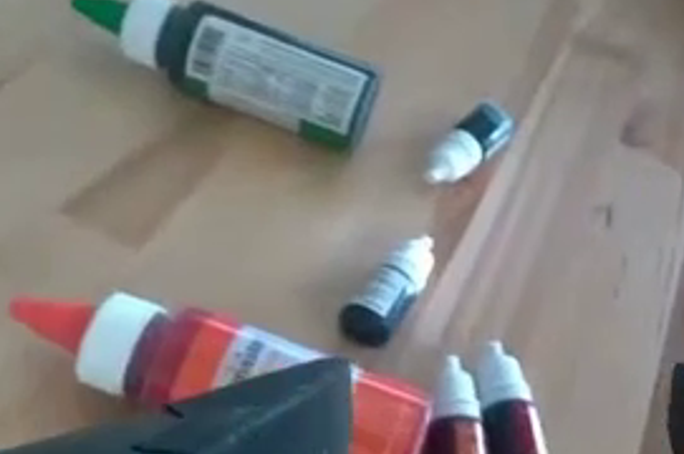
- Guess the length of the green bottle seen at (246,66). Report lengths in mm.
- 122 mm
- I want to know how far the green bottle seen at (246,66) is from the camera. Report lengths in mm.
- 299 mm
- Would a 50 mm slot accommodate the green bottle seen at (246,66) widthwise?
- yes
